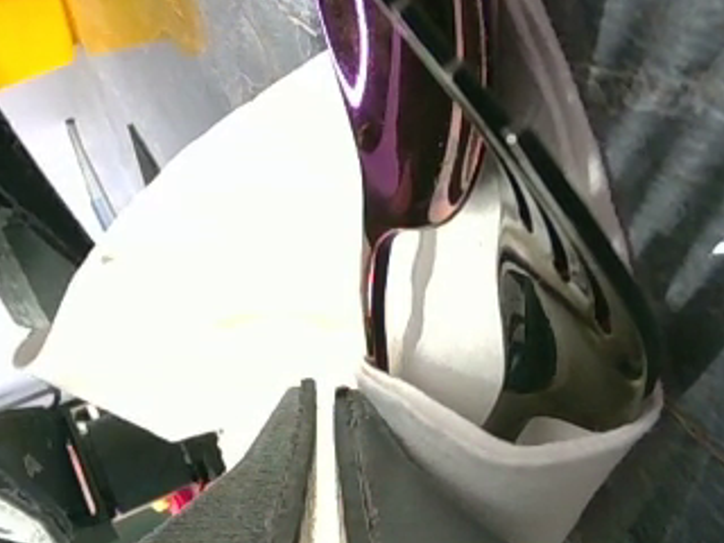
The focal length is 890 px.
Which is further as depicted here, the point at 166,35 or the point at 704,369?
the point at 166,35

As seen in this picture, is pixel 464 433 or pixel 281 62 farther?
pixel 281 62

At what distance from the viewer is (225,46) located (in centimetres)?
18.1

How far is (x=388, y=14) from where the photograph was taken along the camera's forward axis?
0.088m

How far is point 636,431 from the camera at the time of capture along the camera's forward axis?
0.084 meters

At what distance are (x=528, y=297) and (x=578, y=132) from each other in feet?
0.069

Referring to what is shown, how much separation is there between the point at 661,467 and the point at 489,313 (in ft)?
0.082

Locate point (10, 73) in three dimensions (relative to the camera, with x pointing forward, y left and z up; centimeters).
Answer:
(42.8, 17.2, 9.7)

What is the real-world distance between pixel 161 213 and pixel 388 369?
6.1cm

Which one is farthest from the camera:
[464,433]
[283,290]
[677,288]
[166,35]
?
[166,35]

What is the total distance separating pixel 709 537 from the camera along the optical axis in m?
0.085

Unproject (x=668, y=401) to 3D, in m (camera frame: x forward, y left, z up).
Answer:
(0.083, -0.029, -0.012)

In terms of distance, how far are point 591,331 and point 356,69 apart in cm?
3.8

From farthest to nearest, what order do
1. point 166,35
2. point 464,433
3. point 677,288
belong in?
1. point 166,35
2. point 464,433
3. point 677,288

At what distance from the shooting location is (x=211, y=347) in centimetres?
16.2

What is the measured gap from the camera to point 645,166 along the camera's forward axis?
0.074 m

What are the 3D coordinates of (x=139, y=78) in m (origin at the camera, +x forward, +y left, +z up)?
(0.299, 0.076, 0.066)

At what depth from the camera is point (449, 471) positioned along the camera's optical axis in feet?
0.339

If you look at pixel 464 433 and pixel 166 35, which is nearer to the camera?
pixel 464 433

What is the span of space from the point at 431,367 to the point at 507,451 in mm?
25

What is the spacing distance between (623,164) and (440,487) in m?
0.043

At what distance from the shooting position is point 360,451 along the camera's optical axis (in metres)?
0.111

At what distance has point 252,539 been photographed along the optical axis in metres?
0.086
